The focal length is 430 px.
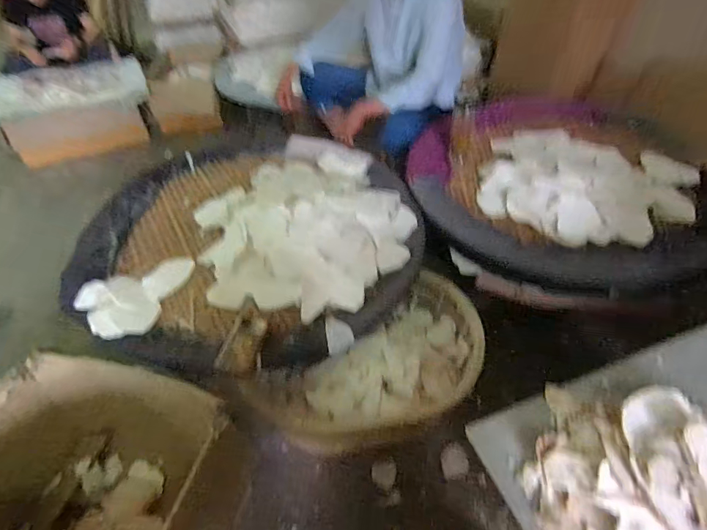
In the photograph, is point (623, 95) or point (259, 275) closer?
point (259, 275)

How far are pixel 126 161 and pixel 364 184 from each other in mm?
1464

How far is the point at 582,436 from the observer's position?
508 millimetres

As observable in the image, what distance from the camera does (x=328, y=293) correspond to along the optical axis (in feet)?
3.203

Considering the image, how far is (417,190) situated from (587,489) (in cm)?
90.2

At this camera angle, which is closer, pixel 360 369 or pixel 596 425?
pixel 596 425

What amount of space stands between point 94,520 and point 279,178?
0.942m

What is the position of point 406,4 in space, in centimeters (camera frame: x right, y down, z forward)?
(17.3, -86.0, 140.9)

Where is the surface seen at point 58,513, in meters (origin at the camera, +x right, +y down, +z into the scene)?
(-0.644, 0.542, 0.906)

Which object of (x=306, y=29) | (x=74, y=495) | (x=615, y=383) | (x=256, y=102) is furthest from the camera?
(x=306, y=29)

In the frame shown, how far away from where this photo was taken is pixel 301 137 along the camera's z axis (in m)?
1.417

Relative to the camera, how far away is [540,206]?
105.5 cm

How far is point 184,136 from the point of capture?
206.6cm

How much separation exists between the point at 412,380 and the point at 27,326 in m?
1.451

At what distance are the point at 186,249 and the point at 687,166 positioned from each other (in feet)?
4.434

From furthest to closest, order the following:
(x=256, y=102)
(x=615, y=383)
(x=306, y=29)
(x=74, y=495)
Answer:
(x=306, y=29), (x=256, y=102), (x=74, y=495), (x=615, y=383)

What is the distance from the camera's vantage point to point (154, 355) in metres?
0.914

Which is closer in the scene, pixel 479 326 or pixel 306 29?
pixel 479 326

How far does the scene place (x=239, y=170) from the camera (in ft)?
4.367

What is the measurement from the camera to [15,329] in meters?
1.479

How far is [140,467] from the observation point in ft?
3.340

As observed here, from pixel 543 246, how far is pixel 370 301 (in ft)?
1.424

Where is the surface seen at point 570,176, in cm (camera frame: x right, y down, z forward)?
(54.9, -22.5, 109.9)
